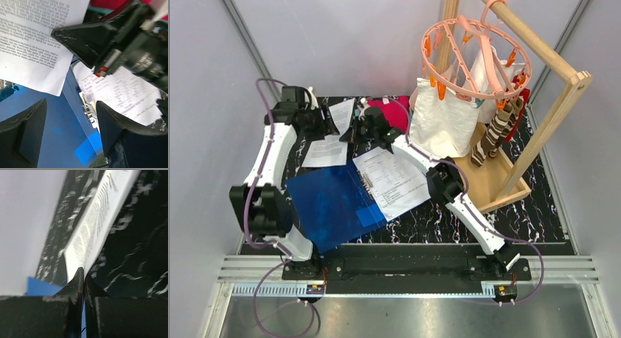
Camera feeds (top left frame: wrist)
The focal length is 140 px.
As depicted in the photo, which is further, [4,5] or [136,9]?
[4,5]

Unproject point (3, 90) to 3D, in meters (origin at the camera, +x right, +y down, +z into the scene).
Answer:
(-0.152, 0.012, 0.244)

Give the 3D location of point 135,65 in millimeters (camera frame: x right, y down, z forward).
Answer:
(68, -24, 186)

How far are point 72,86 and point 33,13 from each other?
0.521 feet

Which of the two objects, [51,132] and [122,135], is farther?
[51,132]

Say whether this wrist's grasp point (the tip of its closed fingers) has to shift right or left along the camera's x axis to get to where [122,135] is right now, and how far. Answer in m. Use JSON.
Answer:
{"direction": "right", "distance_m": 0.034}

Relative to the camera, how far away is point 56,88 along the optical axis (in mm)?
267

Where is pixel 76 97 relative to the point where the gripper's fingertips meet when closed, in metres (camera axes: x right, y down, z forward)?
(-0.005, 0.010, 0.168)

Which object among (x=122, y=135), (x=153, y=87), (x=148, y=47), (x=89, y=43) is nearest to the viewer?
(x=122, y=135)

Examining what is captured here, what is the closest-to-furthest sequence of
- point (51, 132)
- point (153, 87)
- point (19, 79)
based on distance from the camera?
point (19, 79), point (51, 132), point (153, 87)

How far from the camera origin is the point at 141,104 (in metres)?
0.410

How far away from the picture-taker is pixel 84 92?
0.315m

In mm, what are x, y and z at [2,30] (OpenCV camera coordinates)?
(-131, -87, 209)

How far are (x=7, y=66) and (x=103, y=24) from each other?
0.174 m

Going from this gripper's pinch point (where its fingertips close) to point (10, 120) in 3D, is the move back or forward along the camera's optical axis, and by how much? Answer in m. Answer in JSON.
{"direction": "back", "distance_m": 0.066}

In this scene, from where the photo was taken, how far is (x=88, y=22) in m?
0.187

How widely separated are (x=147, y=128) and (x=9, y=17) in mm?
238

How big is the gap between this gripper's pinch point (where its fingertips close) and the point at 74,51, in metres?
0.091

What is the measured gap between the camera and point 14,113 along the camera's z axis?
27.0cm

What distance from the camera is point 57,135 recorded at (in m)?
0.335

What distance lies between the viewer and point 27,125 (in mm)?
83

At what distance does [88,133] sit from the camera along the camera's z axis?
0.377 m

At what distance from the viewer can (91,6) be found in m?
0.246

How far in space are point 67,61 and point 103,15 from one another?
12.3cm

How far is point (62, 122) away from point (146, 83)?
249 mm

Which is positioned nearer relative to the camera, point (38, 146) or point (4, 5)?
point (38, 146)

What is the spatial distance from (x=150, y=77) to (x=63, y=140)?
0.264 metres
